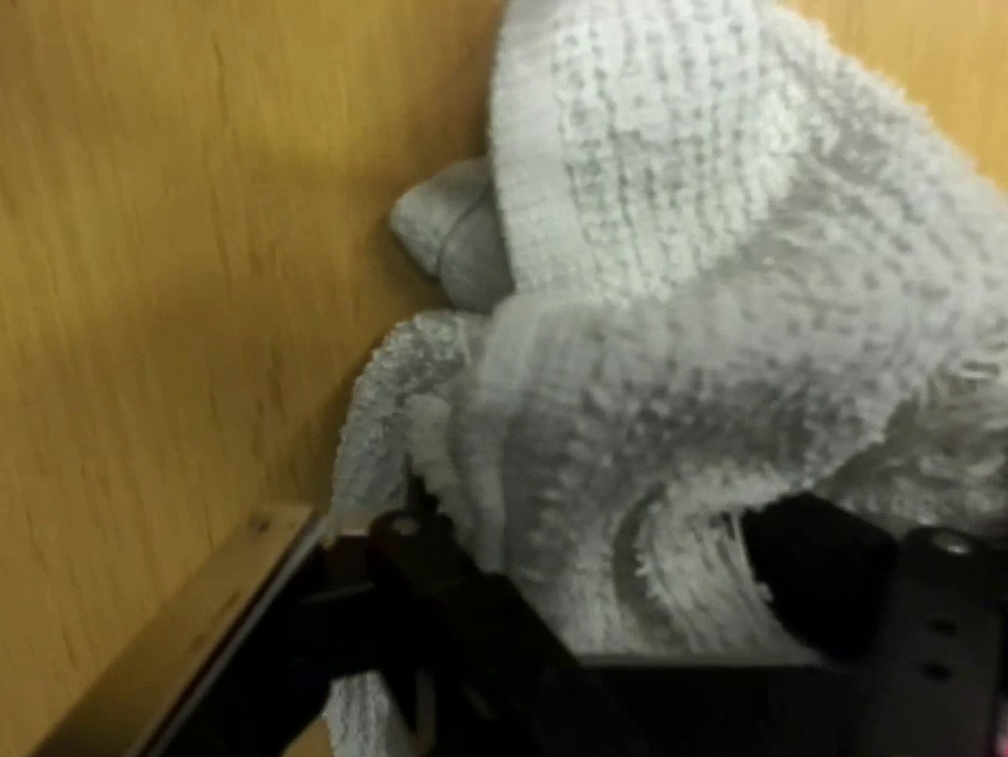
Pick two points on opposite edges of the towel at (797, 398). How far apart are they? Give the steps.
Actual span ≈ 11.4 cm
Edge pixels: (430, 180), (1005, 522)
Apparent span = √((1005 - 430)² + (522 - 180)²) = 669 px
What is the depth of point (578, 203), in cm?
13.2
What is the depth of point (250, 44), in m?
0.17
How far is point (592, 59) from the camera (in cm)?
12.7
